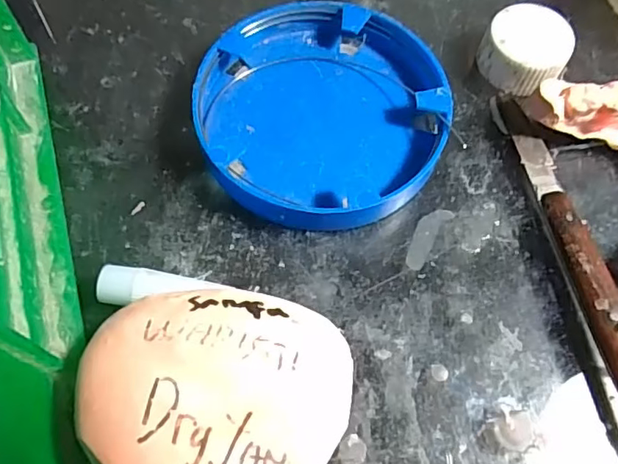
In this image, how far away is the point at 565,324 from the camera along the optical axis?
15.8cm

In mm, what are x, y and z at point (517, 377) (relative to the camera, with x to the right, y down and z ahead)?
(57, 40, 151)

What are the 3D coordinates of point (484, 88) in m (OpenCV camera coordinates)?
(0.062, -0.050, 0.193)

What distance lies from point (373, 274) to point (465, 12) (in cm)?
11.2

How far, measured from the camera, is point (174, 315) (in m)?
0.132

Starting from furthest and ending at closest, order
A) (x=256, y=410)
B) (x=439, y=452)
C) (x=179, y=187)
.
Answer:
(x=179, y=187), (x=439, y=452), (x=256, y=410)

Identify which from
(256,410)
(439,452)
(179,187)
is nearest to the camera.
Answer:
(256,410)

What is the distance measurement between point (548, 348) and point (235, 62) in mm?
136

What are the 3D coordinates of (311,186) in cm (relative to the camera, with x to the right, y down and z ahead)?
(0.1, -1.4, 17.1)

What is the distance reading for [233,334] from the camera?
128 mm

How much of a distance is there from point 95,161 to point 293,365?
0.324 ft

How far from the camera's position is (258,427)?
11.7cm

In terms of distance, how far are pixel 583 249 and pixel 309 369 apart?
88mm

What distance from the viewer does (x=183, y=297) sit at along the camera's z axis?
5.34 inches

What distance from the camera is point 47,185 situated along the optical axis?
0.540 ft

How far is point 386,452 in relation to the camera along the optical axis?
14.5 centimetres

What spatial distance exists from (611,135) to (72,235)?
173 mm

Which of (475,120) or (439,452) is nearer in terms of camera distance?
(439,452)

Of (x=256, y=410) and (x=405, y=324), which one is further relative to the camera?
(x=405, y=324)

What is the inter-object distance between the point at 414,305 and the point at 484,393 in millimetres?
30

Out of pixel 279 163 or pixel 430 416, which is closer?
pixel 430 416

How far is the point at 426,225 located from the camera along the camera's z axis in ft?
0.554

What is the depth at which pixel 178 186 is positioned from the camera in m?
0.173
